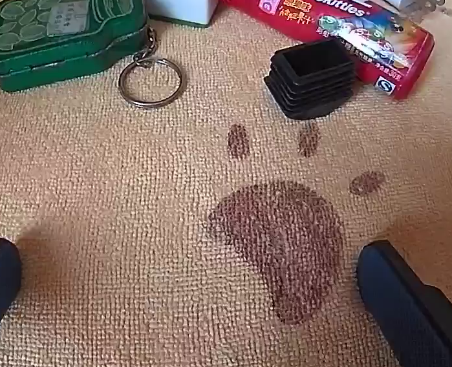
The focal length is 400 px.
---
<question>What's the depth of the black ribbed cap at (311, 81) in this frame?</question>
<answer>Relative to the camera, the black ribbed cap at (311, 81) sits at a depth of 124 mm.</answer>
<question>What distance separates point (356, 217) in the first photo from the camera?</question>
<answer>The depth of point (356, 217) in the first photo is 124 mm.</answer>
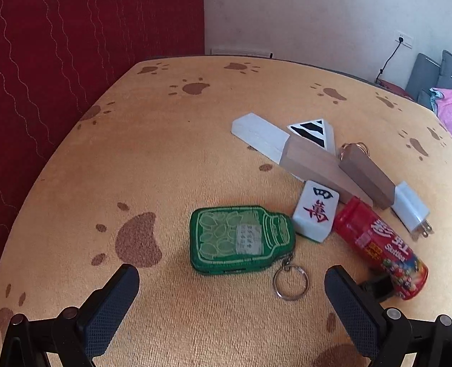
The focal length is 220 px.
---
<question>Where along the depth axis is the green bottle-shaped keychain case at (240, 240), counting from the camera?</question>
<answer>The green bottle-shaped keychain case at (240, 240) lies at roughly 128 mm from the camera.</answer>
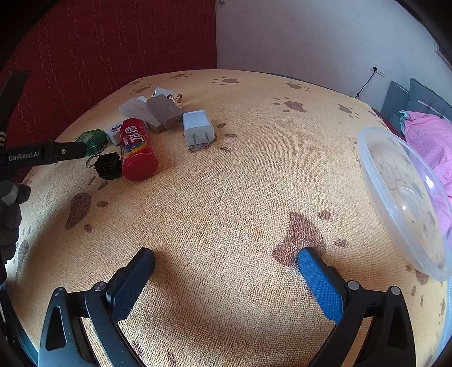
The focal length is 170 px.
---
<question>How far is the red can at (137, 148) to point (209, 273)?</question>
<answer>The distance of the red can at (137, 148) from point (209, 273) is about 120 mm.</answer>
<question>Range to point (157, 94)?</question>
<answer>In this image, the depth of point (157, 94) is roughly 213 mm.</answer>
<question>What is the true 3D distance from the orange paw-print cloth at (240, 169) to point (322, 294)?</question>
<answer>The orange paw-print cloth at (240, 169) and point (322, 294) sit about 121 mm from each other.</answer>
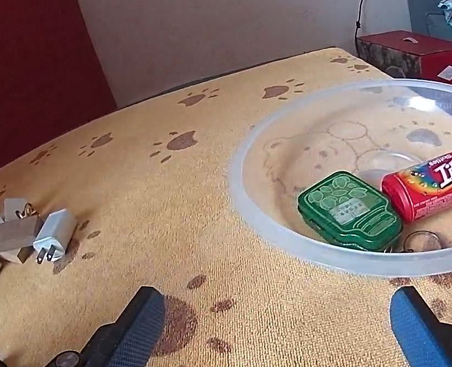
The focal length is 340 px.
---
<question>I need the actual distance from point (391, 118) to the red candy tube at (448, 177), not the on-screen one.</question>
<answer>The direct distance between point (391, 118) and the red candy tube at (448, 177) works out to 142 mm.</answer>
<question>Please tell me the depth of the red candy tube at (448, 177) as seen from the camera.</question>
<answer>Looking through the camera, the red candy tube at (448, 177) is about 167 mm away.</answer>
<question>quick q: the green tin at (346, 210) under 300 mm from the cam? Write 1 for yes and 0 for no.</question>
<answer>1</answer>
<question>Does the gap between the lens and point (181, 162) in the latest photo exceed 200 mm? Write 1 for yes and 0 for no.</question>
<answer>1</answer>
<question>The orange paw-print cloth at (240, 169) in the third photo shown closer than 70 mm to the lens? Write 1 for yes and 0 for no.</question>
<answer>0</answer>
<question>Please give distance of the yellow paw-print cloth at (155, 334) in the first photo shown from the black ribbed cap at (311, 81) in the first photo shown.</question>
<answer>Taking depth into account, the yellow paw-print cloth at (155, 334) in the first photo shown and the black ribbed cap at (311, 81) in the first photo shown are 90 mm apart.</answer>
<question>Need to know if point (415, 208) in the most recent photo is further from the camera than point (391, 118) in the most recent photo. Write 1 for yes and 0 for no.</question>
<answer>0</answer>
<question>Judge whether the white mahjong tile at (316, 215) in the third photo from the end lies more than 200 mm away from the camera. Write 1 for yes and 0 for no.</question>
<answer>0</answer>
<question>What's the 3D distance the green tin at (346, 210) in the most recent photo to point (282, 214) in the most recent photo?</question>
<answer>The distance separating the green tin at (346, 210) in the most recent photo and point (282, 214) in the most recent photo is roughly 50 mm.</answer>
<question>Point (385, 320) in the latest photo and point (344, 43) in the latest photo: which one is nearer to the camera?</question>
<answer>Depth-wise, of point (385, 320) in the latest photo and point (344, 43) in the latest photo, the nearer is point (385, 320) in the latest photo.</answer>
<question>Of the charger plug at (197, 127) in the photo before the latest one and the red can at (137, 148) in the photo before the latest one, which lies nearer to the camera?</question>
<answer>Between the charger plug at (197, 127) in the photo before the latest one and the red can at (137, 148) in the photo before the latest one, the one that comes first in depth is the red can.</answer>
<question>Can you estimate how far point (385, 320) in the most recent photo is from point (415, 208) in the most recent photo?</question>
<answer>The direct distance between point (415, 208) in the most recent photo and point (385, 320) in the most recent photo works out to 66 mm.</answer>
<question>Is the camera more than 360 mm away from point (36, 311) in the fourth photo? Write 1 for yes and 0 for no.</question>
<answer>0</answer>
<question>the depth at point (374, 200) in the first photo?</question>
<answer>Point (374, 200) in the first photo lies at roughly 128 mm from the camera.</answer>
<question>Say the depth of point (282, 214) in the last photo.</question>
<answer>The image puts point (282, 214) in the last photo at a depth of 224 mm.</answer>
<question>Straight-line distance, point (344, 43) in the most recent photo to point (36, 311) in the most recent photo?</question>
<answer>The actual distance between point (344, 43) in the most recent photo and point (36, 311) in the most recent photo is close to 1640 mm.</answer>
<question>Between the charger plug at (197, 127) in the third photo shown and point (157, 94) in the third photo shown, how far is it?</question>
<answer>The segment joining point (157, 94) in the third photo shown and the charger plug at (197, 127) in the third photo shown has a length of 124 mm.</answer>
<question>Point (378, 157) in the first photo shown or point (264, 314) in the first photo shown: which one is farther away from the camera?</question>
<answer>Of point (378, 157) in the first photo shown and point (264, 314) in the first photo shown, the more distant from the viewpoint is point (378, 157) in the first photo shown.</answer>
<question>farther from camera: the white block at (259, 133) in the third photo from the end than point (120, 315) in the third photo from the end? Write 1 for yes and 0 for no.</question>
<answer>1</answer>
